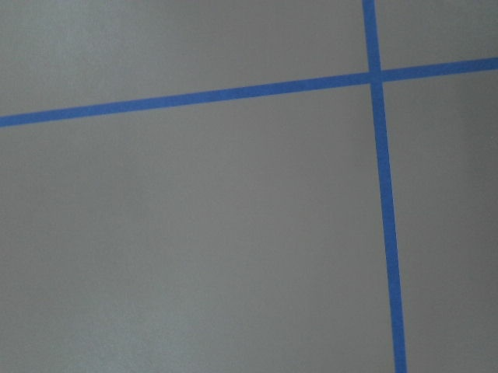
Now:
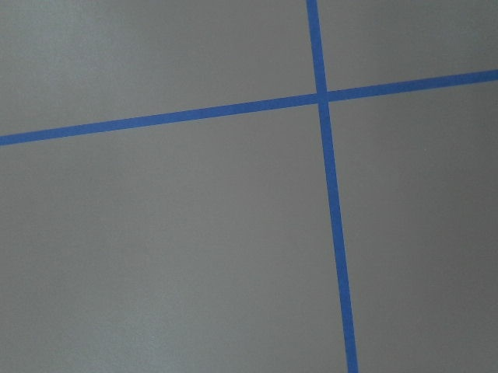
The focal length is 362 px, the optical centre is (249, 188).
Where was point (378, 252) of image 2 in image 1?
[435, 252]
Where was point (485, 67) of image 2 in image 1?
out of view
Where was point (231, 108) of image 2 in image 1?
[271, 87]
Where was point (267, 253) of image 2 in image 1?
[308, 251]
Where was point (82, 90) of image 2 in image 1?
[103, 66]
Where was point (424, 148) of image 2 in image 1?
[491, 136]
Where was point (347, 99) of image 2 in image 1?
[404, 78]
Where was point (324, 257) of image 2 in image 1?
[373, 257]
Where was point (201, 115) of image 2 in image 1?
[237, 95]
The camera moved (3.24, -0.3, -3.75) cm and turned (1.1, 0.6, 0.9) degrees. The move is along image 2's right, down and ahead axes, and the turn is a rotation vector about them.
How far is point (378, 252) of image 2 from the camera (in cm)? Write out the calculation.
In image 1: (435, 252)
Lens distortion: small
With the camera's turn undone = (435, 252) rotated by (-1.1, -0.6, -0.9) degrees = (432, 256)
Parallax in x = 432 - 378 = 54 px
Pixels from centre = 432 - 249 = 183 px
Depth = (focal length * move right - pixels from centre * move ahead) / parallax = (362 * 3.24 - 183 * (-3.75)) / 54 = (1172.88 - (-686.25)) / 54 = 1859.13 / 54 = 34.4 cm
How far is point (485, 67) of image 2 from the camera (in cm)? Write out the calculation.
In image 1: out of view, so can't triangulate
Depth ~ 33.2 cm
